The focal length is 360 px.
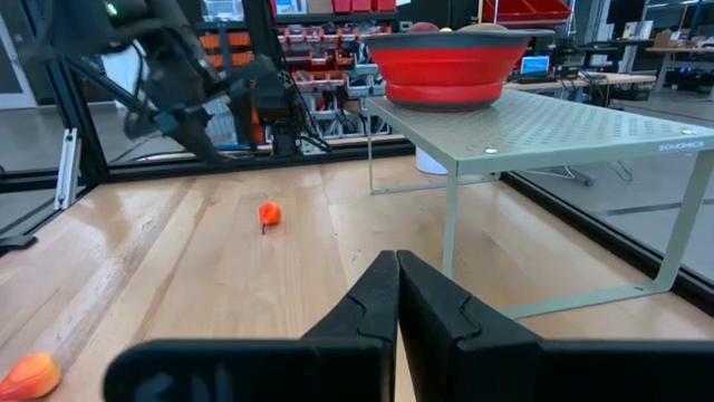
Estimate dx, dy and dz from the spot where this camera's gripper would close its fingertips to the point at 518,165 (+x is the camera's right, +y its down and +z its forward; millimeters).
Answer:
(104, -45, 149)

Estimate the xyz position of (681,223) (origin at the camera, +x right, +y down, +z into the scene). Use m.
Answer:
(0.289, 0.019, 0.318)

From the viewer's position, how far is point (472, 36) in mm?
342

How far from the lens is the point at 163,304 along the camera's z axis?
0.357m

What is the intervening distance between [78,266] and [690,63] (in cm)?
614.6

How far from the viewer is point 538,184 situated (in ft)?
1.827

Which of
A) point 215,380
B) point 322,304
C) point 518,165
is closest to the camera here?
point 215,380

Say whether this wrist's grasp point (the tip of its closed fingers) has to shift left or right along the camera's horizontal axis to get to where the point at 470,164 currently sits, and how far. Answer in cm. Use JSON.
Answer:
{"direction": "right", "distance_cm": 6.7}

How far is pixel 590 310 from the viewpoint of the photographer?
1.061 ft

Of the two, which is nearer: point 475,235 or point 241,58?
point 475,235

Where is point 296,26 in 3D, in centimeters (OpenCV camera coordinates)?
(-37.7, -106.3, 215.6)

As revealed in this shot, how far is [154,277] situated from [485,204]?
45.0cm

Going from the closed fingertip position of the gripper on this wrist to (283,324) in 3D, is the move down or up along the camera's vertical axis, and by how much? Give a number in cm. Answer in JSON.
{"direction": "down", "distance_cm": 9.2}

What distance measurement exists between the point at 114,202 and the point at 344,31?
1938 mm

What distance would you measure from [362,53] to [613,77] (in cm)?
188.1

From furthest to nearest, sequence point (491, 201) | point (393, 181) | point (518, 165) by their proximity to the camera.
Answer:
point (393, 181), point (491, 201), point (518, 165)

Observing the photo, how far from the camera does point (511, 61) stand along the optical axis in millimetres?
385

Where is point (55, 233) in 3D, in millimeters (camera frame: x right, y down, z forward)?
(-435, 45, 508)

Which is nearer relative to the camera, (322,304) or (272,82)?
(322,304)

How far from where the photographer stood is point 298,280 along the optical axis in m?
0.385

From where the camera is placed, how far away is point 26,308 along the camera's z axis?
358mm

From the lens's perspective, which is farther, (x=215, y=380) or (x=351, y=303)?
(x=351, y=303)

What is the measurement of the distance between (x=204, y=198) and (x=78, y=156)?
0.244 meters

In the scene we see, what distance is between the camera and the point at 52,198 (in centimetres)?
62.0

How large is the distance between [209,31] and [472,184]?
253.5cm

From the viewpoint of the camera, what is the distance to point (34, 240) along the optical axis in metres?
0.483

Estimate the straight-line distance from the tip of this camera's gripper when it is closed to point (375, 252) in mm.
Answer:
322
